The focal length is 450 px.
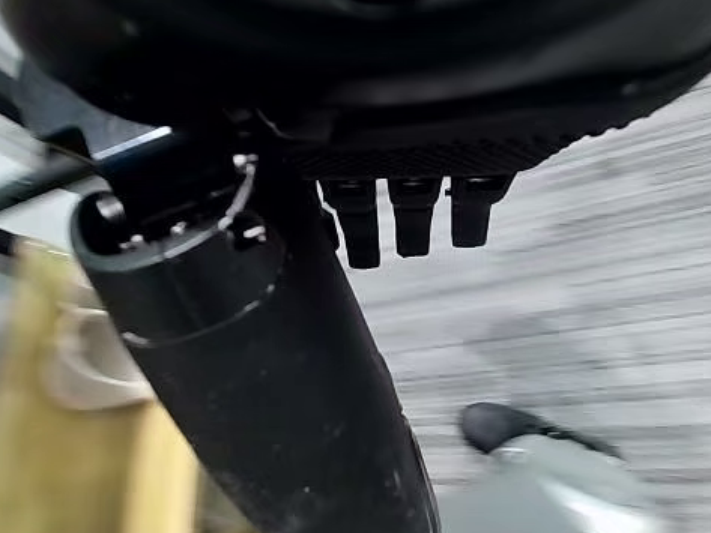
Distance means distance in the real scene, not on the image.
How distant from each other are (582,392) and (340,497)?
0.578 meters

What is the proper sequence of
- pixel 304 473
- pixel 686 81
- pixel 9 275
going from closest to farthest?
pixel 686 81
pixel 304 473
pixel 9 275

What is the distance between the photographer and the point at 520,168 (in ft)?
0.237

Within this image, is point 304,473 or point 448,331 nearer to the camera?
point 304,473

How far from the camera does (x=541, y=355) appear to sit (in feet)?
1.984

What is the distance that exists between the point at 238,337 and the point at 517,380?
24.01 inches

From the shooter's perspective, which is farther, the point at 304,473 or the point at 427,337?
the point at 427,337

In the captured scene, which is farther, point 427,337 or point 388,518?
point 427,337

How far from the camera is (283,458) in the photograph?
0.249ft

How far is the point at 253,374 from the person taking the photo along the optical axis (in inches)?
2.64

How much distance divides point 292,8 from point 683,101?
78.8 cm

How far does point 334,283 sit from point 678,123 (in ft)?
2.467

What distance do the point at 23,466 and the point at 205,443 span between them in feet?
1.972

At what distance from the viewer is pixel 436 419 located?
2.080ft

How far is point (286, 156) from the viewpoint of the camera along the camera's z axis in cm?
6.2

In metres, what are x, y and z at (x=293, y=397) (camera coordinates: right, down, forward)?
(-0.010, 0.021, 0.071)

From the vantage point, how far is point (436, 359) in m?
0.667

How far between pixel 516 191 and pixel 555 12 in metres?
0.707

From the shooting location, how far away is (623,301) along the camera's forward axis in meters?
0.587

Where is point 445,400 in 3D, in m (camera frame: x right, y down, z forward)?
(0.130, 0.191, 0.638)

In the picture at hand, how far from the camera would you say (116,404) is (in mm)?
478

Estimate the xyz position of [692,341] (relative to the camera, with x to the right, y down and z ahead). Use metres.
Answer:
(0.410, 0.091, 0.537)

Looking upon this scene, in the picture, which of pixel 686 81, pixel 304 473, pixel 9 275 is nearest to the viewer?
pixel 686 81
